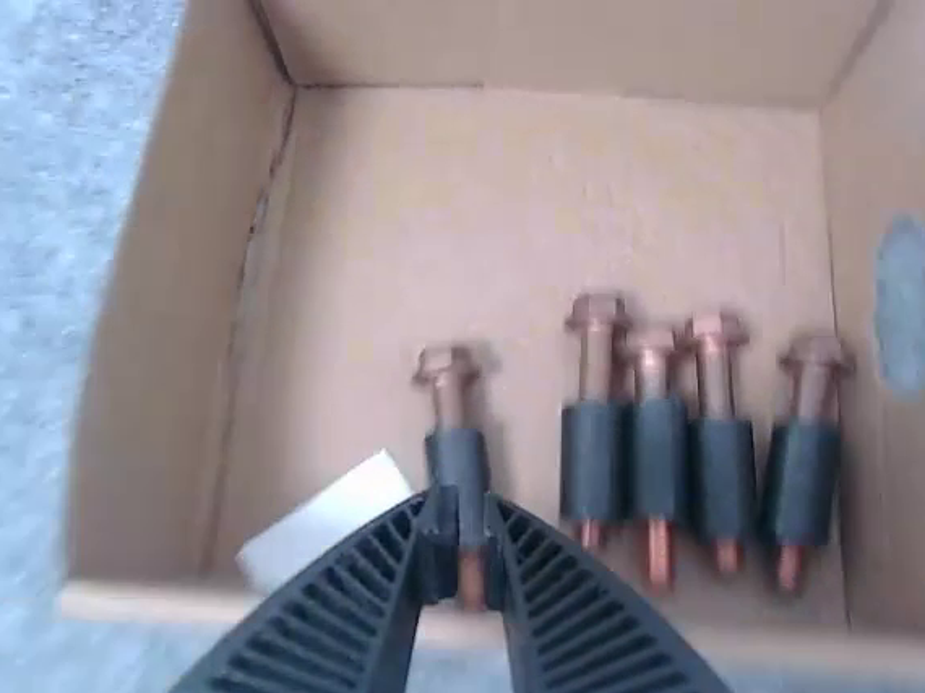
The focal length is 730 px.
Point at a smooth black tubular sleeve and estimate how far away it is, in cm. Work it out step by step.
Location: (800, 479)
Opposite edges: (793, 543), (807, 422)
Span in pixels = sqrt((807 - 793)**2 + (543 - 422)**2) = 122 px
Actual span ~ 3.4 cm
Depth = focal length * actual span / span in pixels = 730 * 3.4 / 122 = 20.3 cm
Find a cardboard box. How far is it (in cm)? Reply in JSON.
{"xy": [378, 179], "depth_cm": 24.4}
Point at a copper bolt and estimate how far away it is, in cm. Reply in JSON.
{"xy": [653, 344], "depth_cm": 21.5}
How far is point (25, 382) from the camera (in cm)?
22.8
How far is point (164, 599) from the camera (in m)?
0.146
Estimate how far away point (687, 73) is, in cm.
24.1
